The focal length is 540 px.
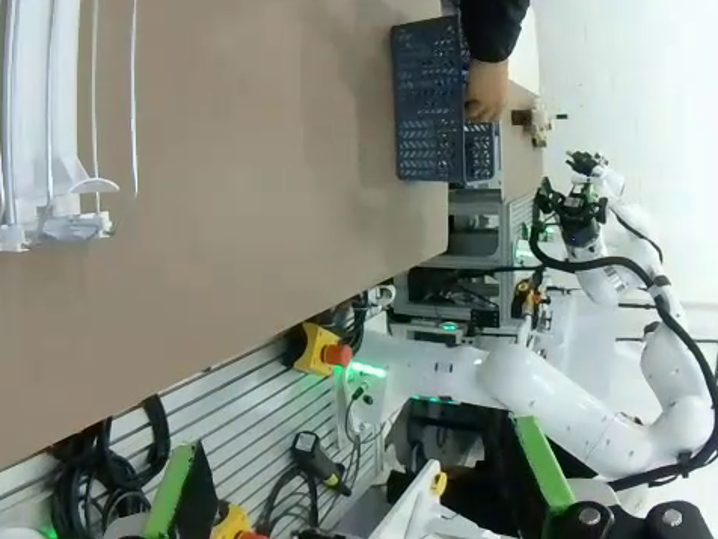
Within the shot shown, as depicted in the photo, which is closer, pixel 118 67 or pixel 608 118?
pixel 118 67

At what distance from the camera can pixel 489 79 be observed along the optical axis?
0.76 m

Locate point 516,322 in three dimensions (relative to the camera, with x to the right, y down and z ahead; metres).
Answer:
(0.901, 0.296, 3.012)

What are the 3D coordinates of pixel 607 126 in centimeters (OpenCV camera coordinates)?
(203.4, -118.7, 406.4)

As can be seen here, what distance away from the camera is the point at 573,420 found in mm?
873

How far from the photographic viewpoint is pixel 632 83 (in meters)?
3.87

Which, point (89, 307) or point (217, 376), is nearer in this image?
point (89, 307)

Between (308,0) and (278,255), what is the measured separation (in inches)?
13.53

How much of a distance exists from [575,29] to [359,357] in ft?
13.49

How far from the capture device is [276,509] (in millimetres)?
904

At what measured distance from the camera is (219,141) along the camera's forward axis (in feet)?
1.78

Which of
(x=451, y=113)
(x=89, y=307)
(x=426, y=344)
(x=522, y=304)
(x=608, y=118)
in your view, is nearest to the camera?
(x=89, y=307)

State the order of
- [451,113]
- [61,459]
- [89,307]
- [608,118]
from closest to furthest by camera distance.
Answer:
[89,307], [61,459], [451,113], [608,118]

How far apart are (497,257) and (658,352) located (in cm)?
204.4

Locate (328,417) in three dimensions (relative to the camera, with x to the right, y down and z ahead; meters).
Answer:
(-0.060, 0.292, 1.047)

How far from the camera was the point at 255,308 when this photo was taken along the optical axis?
2.022ft

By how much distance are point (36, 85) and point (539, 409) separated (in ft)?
2.85

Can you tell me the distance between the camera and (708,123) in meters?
3.57

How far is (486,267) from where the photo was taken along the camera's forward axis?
3.00 m

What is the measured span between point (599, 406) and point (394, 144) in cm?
59.1

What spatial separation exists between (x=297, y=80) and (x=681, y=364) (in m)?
0.85

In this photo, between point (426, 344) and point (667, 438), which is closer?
point (667, 438)

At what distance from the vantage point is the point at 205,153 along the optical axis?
1.726 feet
